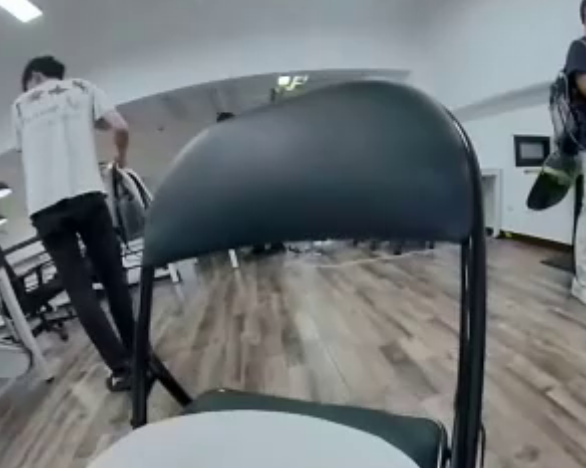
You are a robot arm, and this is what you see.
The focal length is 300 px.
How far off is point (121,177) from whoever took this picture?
It's about 5 feet away.
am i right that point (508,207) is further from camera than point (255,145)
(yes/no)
Yes.
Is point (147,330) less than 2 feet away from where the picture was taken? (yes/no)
Yes.
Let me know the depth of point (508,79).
I'd estimate 8 feet.
